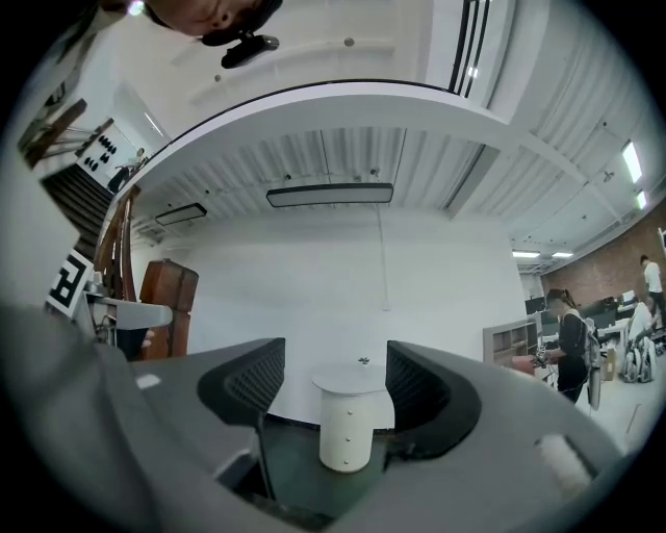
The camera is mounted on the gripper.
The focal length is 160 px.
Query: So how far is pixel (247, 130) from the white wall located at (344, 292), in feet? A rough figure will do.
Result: roughly 5 feet
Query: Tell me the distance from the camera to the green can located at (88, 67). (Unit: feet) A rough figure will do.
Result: green can not visible
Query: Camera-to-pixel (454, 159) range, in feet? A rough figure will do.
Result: roughly 4 feet
